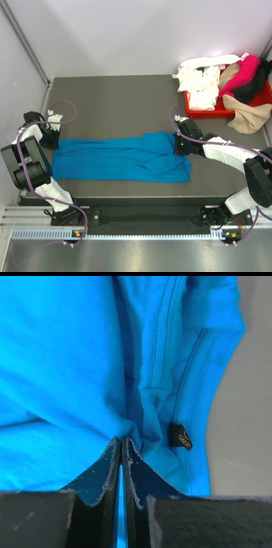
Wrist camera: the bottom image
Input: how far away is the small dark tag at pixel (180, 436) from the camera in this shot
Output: 6.8 in.
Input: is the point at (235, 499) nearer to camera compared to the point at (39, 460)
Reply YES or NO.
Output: YES.
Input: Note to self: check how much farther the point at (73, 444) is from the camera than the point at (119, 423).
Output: 1.0 in.
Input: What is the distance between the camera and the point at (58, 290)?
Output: 6.0 in.
